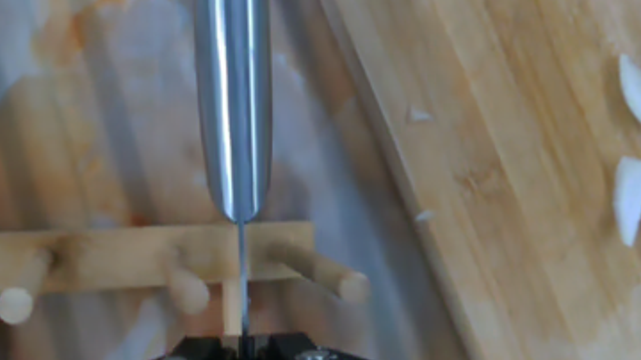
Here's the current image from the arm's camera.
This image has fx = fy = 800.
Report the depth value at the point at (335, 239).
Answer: 0.328 metres.
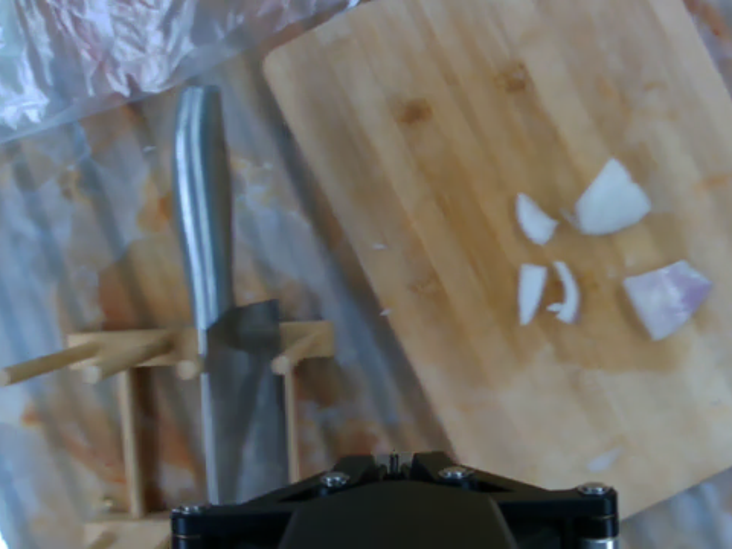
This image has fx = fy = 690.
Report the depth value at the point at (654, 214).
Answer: 0.396 metres.
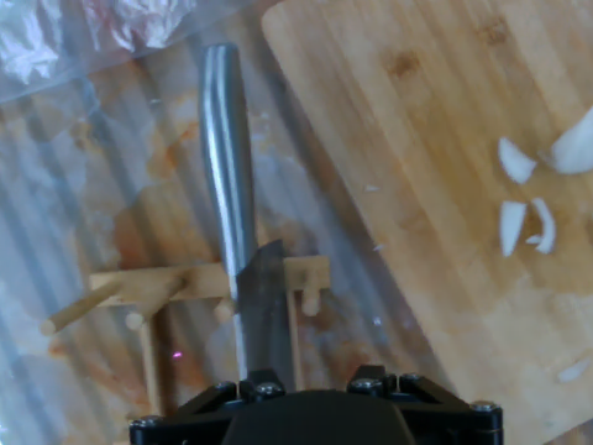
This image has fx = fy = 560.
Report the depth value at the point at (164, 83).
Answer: 0.379 metres.
